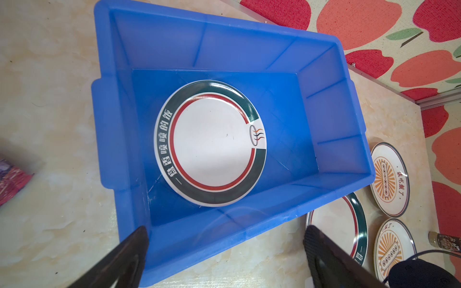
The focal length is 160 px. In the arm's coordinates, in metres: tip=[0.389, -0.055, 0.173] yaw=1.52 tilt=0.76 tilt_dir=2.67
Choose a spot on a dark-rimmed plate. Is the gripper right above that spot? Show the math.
Dark-rimmed plate: at (212, 142)
Spot straight below the gripper: (189, 202)
Gap right in the image ≈ 0.033 m
Gap up in the image ≈ 0.081 m
Image right, in the arm's axes = (cos(yaw), sin(yaw)) = (cos(1.52), sin(1.52)) = (0.051, 0.999)
Image up, in the arm's axes = (-sin(yaw), cos(yaw)) = (-0.999, 0.051)
Move = gap right × image right + gap up × image up = 0.033 × (0.051, 0.999) + 0.081 × (-0.999, 0.051) = (-0.079, 0.037) m
New position = tip + move = (0.389, -0.055) + (-0.079, 0.037) = (0.310, -0.018) m
Distance to move = √((-0.079)² + 0.037²) = 0.087 m
Lined up (within 0.02 m)? 0.087 ≥ 0.02, so no
